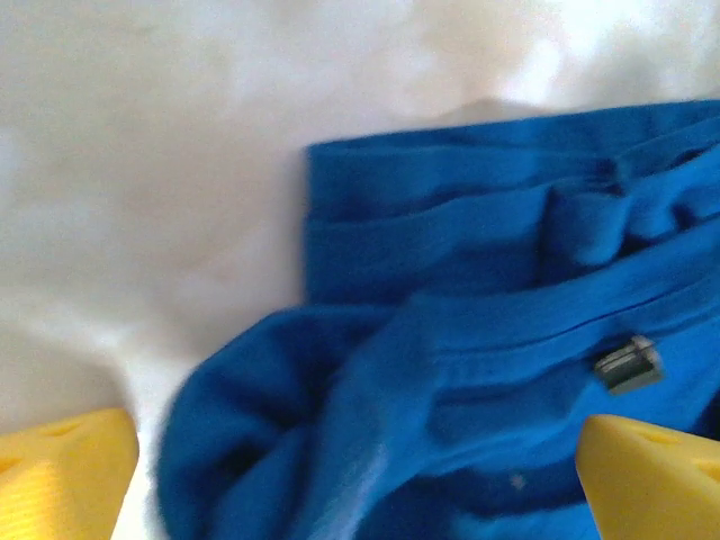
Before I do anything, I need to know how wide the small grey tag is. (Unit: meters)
0.017 metres
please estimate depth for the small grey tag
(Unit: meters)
0.122 metres
